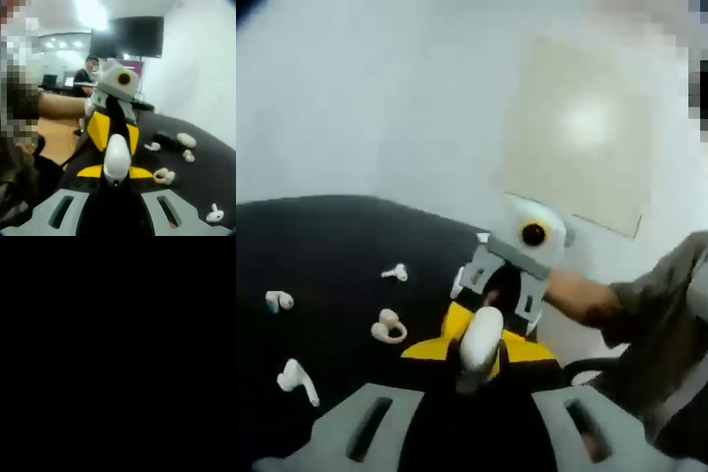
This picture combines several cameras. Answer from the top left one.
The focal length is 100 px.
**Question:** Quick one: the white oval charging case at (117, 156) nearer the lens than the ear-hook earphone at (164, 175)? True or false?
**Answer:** true

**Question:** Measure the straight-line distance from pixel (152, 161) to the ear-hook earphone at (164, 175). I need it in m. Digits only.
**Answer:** 0.044

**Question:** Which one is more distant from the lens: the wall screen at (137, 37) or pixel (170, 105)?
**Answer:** pixel (170, 105)

